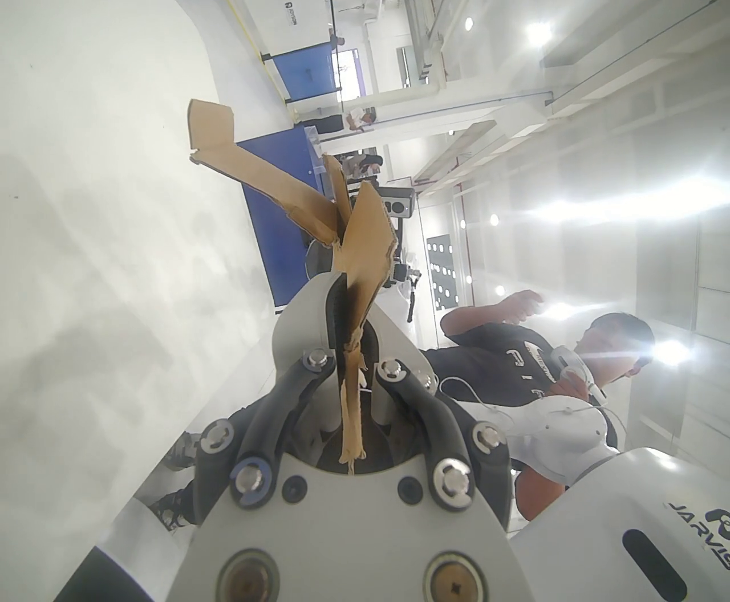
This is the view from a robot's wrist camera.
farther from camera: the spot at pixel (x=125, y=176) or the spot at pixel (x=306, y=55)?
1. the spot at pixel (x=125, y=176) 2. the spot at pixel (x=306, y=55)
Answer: 2
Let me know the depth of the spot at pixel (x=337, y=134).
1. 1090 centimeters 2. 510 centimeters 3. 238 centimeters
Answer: 2
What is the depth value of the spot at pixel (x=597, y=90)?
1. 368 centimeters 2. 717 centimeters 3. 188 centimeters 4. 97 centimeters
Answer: 1
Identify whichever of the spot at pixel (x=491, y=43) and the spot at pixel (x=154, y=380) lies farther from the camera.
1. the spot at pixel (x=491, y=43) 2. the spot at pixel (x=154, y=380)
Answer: 1
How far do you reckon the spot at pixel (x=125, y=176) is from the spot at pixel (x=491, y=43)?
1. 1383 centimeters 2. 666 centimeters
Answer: 2
